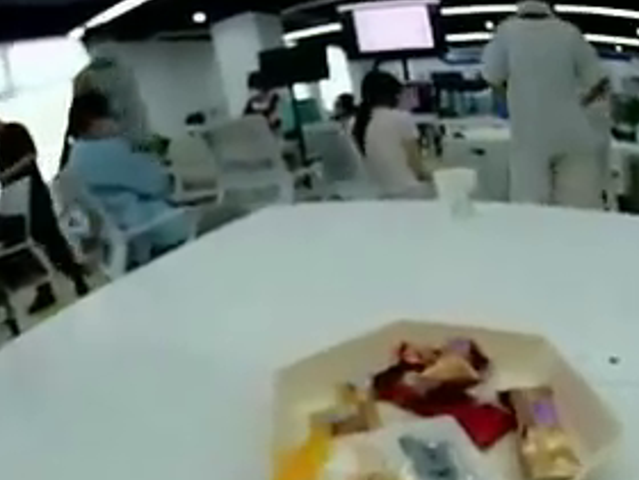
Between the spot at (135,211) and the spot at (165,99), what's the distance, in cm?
438.5 cm

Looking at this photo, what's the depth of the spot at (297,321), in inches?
18.5 in

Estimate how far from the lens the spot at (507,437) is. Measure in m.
0.251 m

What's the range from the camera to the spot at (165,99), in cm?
568.8 cm

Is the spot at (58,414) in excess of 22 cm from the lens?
yes

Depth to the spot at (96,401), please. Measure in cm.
36.6 cm

